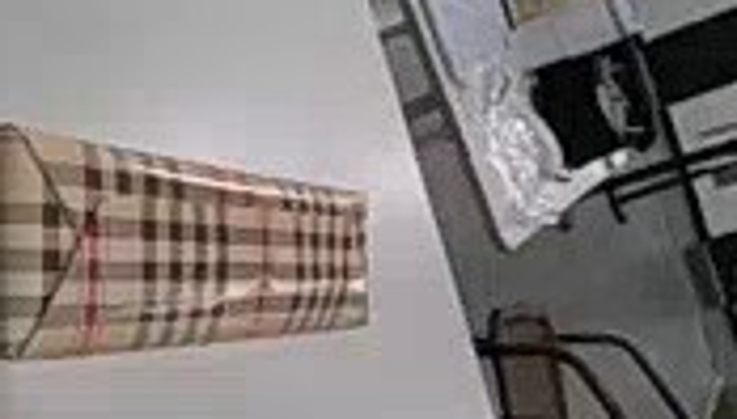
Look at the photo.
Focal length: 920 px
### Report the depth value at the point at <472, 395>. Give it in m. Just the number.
0.576

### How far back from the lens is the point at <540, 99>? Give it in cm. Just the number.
154.1

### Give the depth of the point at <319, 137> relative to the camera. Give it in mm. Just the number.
516

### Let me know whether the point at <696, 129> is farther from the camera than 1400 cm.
Nope

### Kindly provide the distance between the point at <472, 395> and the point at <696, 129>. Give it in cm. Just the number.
984.5

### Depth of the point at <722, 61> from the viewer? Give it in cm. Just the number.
965.5

